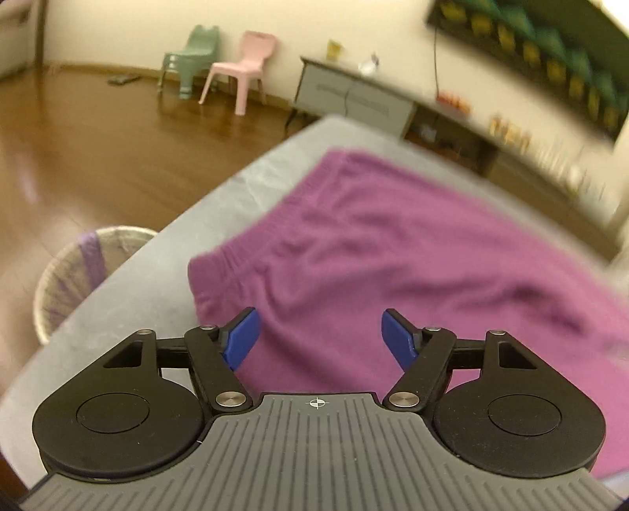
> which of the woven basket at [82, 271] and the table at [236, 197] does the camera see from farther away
It would be the woven basket.
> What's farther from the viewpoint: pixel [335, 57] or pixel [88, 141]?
The more distant is pixel [335, 57].
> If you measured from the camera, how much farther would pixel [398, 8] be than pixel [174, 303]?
3.5 feet.
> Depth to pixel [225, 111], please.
The depth is 5.6 feet.
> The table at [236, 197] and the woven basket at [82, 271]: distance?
It comes to 1.1 feet.
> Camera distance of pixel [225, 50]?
I'd estimate 5.9 feet.
